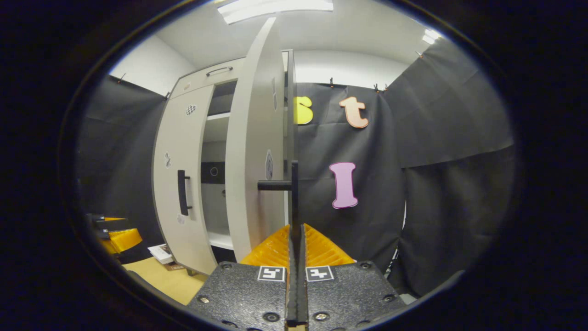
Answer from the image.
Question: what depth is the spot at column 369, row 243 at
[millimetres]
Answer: 829 mm

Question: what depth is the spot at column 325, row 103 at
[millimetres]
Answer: 970 mm

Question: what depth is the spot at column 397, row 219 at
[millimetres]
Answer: 803 mm

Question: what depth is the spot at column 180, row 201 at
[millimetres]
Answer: 318 mm

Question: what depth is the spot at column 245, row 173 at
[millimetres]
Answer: 95 mm

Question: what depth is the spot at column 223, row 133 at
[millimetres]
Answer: 544 mm

